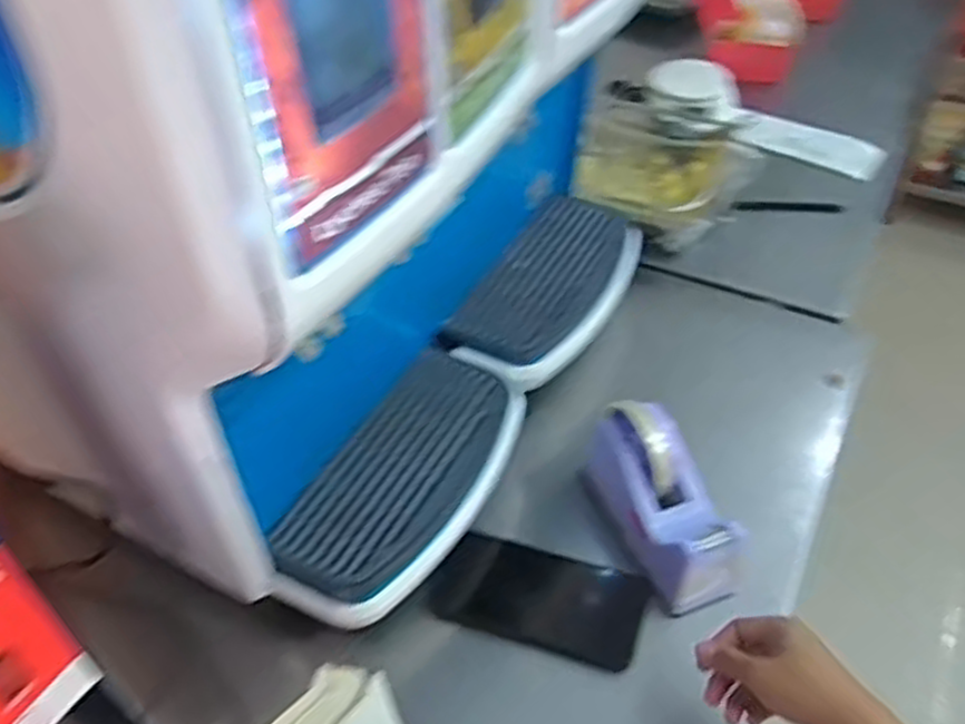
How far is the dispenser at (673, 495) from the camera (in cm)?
71.1
